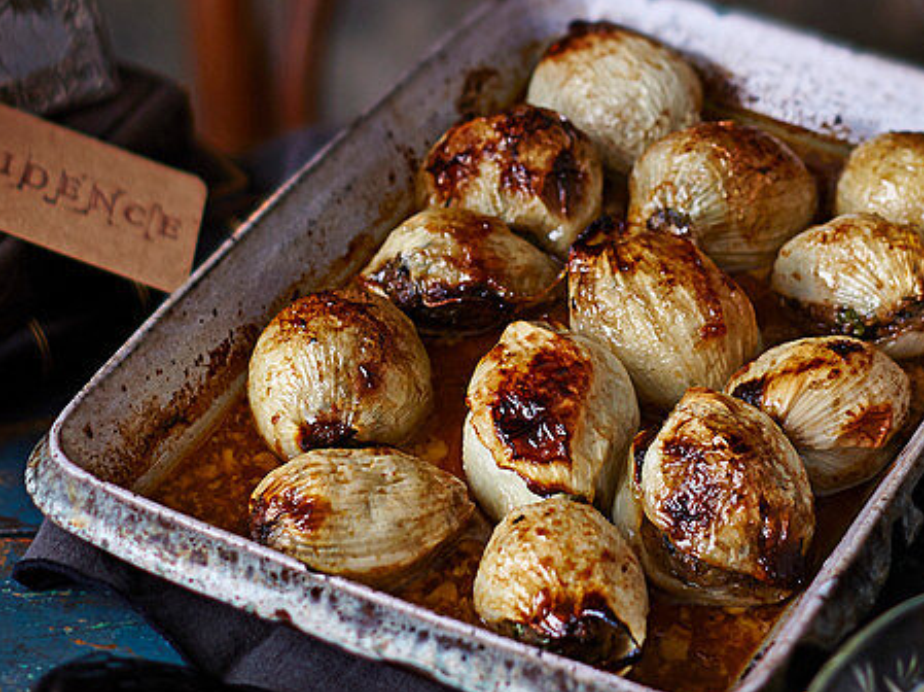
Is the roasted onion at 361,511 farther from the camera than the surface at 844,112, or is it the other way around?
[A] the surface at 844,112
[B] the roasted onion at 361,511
A
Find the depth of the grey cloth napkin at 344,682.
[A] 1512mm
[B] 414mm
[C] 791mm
C
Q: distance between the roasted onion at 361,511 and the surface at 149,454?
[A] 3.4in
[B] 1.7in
A
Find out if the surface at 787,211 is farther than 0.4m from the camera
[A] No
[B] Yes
B
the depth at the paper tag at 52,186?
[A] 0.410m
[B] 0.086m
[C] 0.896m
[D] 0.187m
C
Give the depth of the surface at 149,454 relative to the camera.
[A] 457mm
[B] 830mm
B
